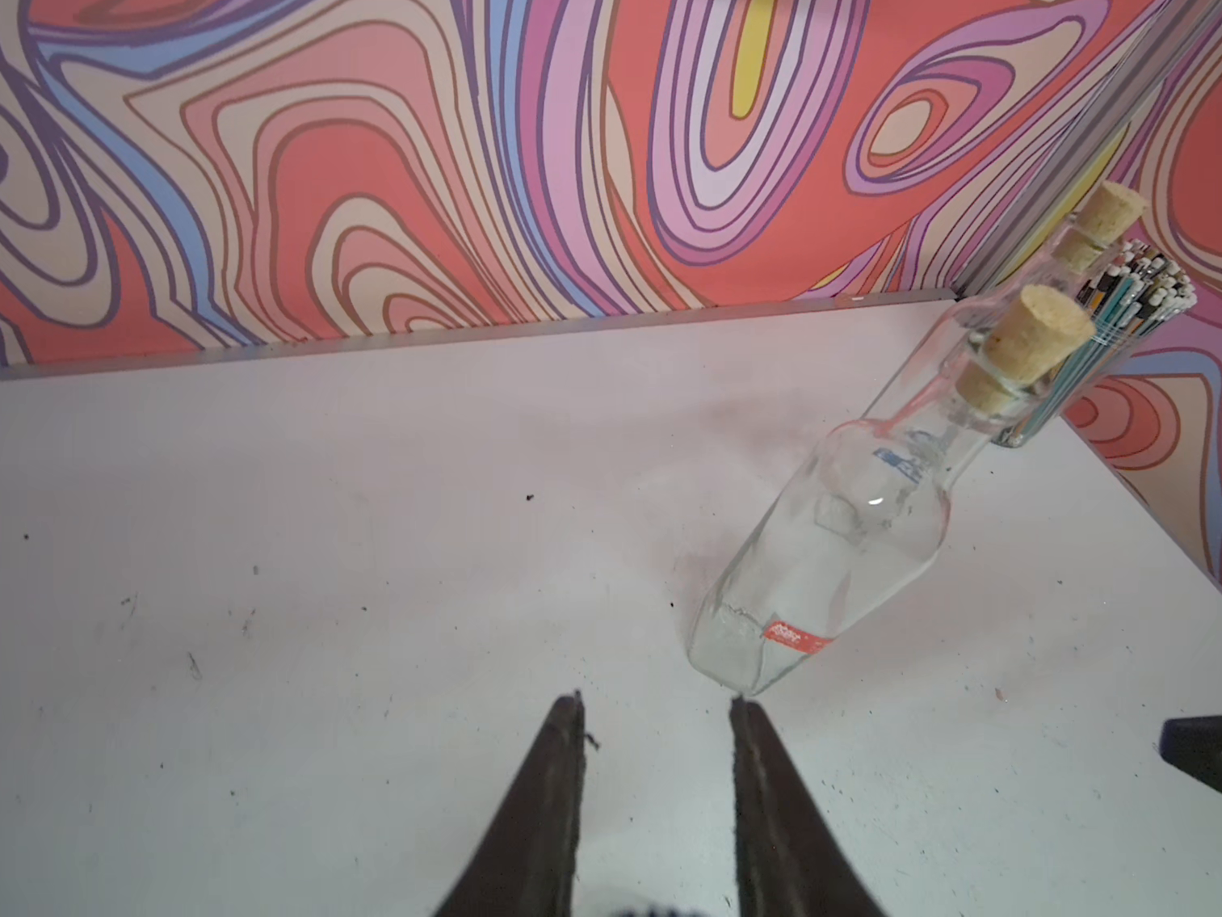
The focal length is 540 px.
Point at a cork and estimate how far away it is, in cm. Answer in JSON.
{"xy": [1043, 325], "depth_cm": 15.5}
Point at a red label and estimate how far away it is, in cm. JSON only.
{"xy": [779, 632], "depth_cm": 27.6}
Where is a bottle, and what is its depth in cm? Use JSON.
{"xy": [844, 541], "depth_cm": 22.5}
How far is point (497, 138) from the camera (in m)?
0.398
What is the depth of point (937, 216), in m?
0.649
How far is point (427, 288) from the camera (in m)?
0.460
